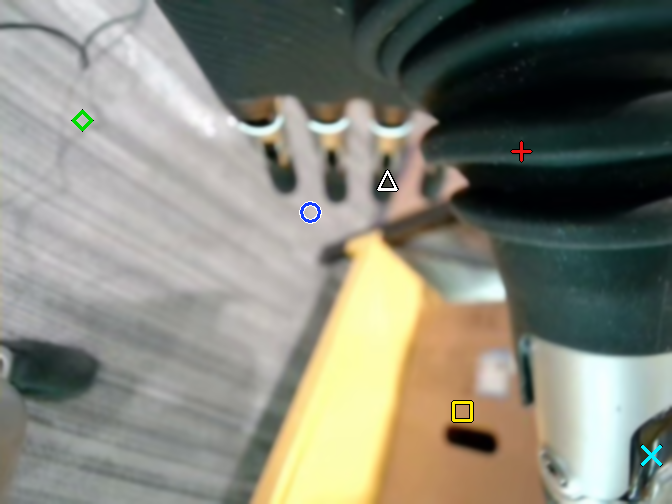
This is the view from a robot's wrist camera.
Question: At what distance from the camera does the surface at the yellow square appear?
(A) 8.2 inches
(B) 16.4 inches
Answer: B

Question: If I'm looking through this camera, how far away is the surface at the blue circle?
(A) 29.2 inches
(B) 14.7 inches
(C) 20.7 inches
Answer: A

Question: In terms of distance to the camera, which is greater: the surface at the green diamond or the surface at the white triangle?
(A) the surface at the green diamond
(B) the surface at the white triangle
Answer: A

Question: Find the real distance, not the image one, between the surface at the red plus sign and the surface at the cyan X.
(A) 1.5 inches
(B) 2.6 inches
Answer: B

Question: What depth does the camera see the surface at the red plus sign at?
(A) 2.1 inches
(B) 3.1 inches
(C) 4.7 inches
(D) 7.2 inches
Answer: A

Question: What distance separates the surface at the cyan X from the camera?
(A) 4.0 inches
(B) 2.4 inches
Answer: B

